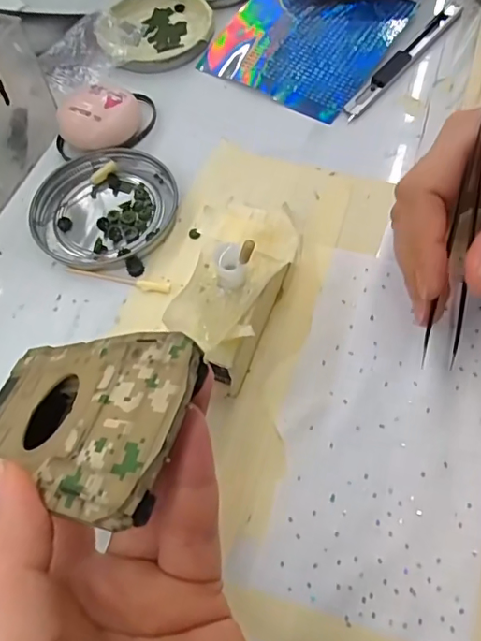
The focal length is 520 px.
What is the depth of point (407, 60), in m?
0.334
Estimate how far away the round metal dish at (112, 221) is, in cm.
29.1
